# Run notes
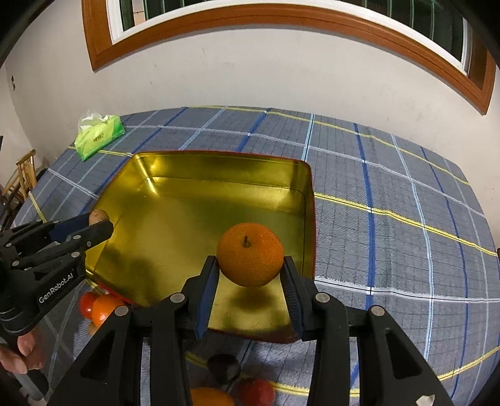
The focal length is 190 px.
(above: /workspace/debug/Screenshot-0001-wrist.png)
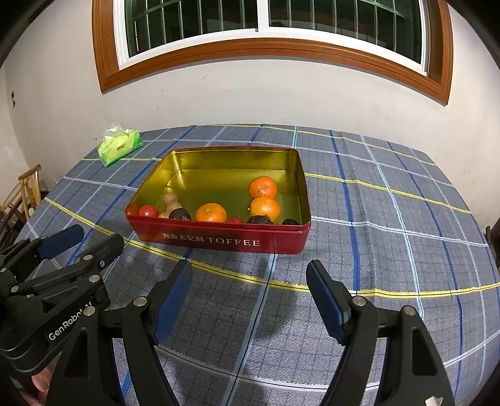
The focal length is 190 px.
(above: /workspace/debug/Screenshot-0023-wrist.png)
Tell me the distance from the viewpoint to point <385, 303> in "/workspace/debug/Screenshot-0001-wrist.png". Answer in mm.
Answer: Its depth is about 144 mm.
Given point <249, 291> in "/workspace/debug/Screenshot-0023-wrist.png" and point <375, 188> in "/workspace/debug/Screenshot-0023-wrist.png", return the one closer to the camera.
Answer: Point <249, 291> in "/workspace/debug/Screenshot-0023-wrist.png" is in front.
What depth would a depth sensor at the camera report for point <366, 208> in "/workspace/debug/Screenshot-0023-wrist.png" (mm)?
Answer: Roughly 272 mm.
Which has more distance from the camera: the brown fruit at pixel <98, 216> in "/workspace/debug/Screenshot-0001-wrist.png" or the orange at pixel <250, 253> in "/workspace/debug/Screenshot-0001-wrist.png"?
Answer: The brown fruit, it's more distant.
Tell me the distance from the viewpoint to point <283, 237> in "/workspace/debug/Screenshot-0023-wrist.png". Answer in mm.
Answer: About 203 mm.
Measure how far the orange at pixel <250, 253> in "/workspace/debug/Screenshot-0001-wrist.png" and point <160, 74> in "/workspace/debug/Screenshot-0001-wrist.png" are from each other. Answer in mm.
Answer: I get 694 mm.
